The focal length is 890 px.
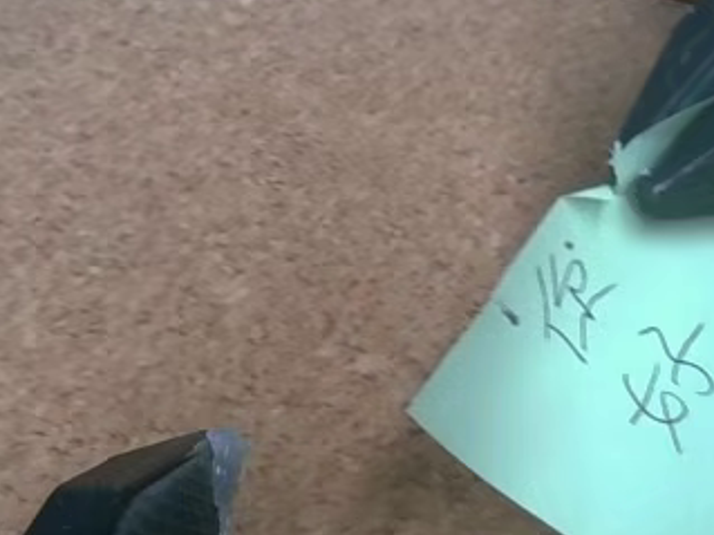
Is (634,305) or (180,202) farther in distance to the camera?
(180,202)

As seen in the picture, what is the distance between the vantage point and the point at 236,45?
171 mm

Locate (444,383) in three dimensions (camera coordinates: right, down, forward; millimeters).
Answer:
(12, 15, 115)

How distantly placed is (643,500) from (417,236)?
56 millimetres

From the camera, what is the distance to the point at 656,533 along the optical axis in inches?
3.89

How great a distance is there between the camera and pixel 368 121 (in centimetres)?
15.7

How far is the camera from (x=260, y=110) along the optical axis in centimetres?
15.8

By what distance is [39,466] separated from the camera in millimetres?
110

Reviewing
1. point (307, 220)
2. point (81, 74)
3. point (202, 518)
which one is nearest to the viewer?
point (202, 518)

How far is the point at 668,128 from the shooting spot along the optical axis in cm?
9.7

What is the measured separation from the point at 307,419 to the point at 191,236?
3.7 centimetres

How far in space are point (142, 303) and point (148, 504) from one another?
0.052m

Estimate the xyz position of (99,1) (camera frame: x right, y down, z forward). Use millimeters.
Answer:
(-47, -49, 178)

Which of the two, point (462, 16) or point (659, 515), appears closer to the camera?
point (659, 515)

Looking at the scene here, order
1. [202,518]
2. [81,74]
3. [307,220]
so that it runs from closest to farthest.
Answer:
[202,518]
[307,220]
[81,74]

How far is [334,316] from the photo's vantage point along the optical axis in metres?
0.127

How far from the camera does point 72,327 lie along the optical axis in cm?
12.4

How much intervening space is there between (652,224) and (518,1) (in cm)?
9.2

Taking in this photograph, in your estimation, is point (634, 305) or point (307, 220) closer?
point (634, 305)

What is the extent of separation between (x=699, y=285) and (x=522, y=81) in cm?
7.0

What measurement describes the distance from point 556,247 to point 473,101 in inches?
2.27

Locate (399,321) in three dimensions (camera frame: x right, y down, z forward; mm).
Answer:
(6, 8, 127)

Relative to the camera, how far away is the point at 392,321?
127 millimetres
